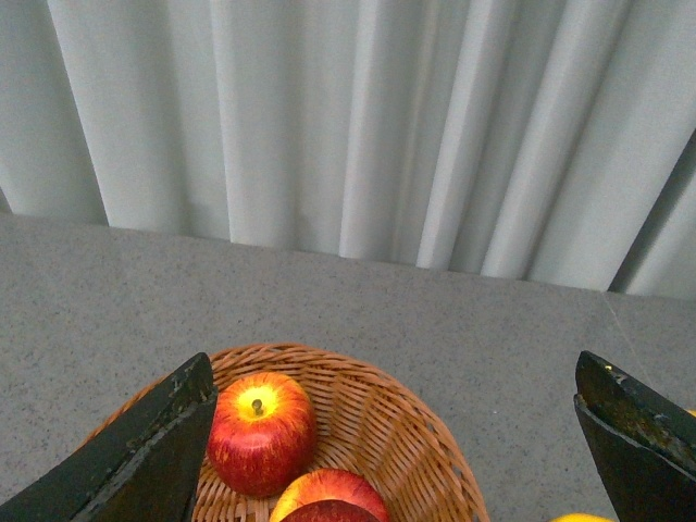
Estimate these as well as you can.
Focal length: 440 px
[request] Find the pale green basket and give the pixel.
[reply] Not in this picture.
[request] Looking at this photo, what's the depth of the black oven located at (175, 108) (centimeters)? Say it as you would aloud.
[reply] Black oven not found.
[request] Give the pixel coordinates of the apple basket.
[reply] (435, 458)
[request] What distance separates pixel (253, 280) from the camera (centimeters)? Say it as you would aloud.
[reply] Fifty centimetres.
